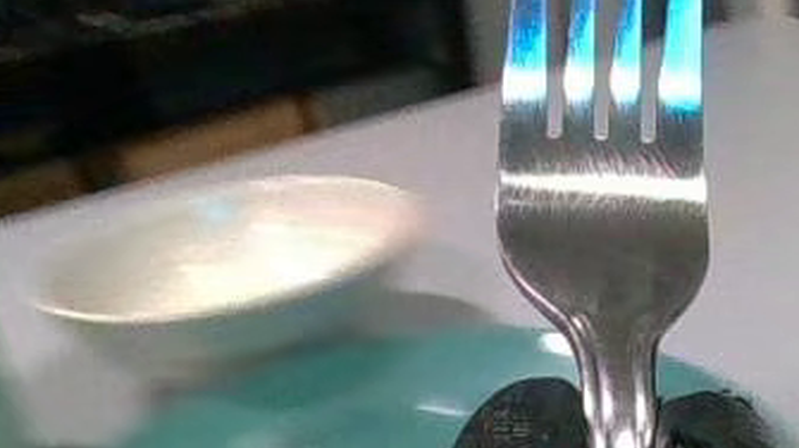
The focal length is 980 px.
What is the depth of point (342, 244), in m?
0.44
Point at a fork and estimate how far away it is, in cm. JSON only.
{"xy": [604, 184], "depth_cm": 11.5}
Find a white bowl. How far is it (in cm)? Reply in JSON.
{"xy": [206, 280], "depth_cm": 44.5}
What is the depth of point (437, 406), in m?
0.35
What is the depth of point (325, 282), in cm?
35.5
